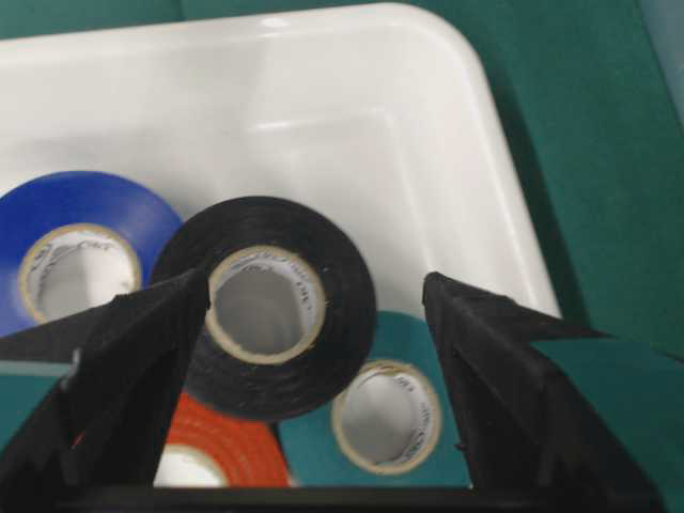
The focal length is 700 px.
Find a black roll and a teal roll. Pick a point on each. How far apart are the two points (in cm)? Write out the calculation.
Black roll: at (268, 311), depth ≈ 24.9 cm
Teal roll: at (391, 413), depth ≈ 24.5 cm
Difference in the image plane ≈ 5.6 cm
Depth difference = 24.9 - 24.5 = 0.4 cm
Total distance = sqrt(difference in the image plane^2 + depth difference^2) = sqrt(5.6^2 + 0.4^2) = 5.6 cm
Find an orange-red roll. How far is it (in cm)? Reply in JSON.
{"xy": [224, 449], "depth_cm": 21.5}
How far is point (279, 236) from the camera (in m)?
0.218
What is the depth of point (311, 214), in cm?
22.3
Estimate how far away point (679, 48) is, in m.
0.322
